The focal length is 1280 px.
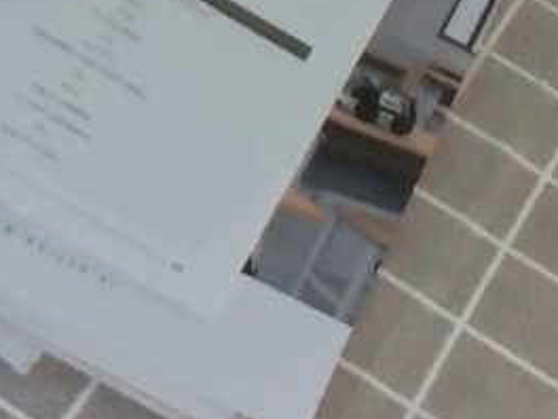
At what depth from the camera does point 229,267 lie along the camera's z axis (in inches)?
17.15

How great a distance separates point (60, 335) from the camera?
0.417m

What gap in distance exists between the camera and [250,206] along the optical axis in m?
0.447

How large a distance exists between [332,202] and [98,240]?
3.40 inches

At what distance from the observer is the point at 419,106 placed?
0.485 metres

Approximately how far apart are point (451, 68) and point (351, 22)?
0.043 meters

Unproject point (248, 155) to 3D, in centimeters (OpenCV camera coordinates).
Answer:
(-1.1, -1.9, 45.5)

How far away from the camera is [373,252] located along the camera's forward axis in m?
0.454

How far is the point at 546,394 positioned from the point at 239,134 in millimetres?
142

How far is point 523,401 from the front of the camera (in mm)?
453

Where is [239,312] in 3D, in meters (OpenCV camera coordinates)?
(-0.013, 0.034, 0.431)

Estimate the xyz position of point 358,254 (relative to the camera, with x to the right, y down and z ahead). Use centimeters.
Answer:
(2.8, 1.6, 45.2)

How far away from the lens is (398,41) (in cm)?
49.6

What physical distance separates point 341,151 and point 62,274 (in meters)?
0.112

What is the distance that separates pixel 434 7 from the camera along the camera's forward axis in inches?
19.93

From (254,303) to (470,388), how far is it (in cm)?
8.2

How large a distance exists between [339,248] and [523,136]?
0.099 meters

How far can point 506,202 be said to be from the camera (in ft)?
1.594
